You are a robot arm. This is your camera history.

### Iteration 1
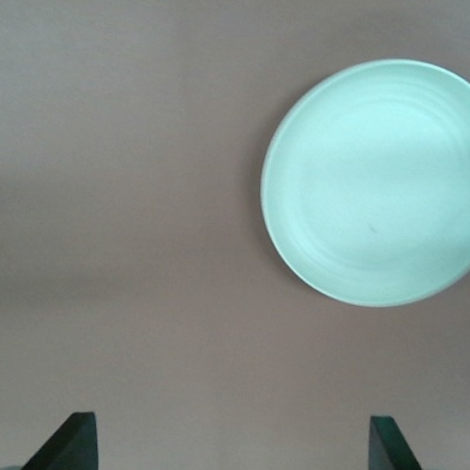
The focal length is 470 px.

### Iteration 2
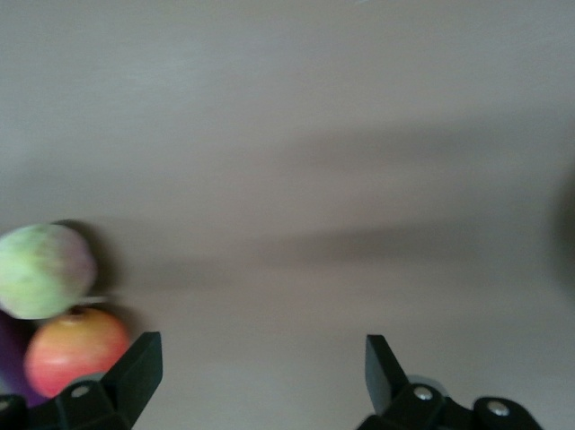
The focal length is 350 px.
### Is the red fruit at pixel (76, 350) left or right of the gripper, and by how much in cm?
17.3 centimeters left.

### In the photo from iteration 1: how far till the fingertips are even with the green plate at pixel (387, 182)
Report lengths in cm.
28.5 centimeters.

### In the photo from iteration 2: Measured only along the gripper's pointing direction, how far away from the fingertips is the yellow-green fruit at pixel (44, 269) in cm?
11.3 centimeters.

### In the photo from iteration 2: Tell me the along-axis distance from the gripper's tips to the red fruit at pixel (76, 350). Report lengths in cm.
12.8 centimeters.

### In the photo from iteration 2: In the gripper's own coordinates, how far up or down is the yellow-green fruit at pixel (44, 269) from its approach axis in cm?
0.5 centimeters up.

